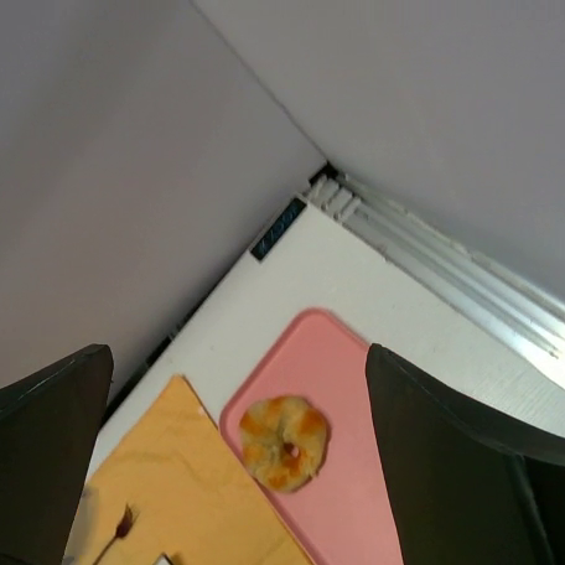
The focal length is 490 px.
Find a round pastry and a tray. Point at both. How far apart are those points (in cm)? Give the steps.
Round pastry: at (284, 430), depth ≈ 57.7 cm
Tray: at (338, 514), depth ≈ 54.0 cm
Offset in the image plane ≈ 10.4 cm
Depth offset = 57.7 − 54.0 = 3.7 cm
Distance = √(offset in the image plane² + depth offset²) = √(10.4² + 3.7²) = 11.0 cm
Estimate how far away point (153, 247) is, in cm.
65.7
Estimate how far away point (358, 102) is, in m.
0.435
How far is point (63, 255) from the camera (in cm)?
59.2
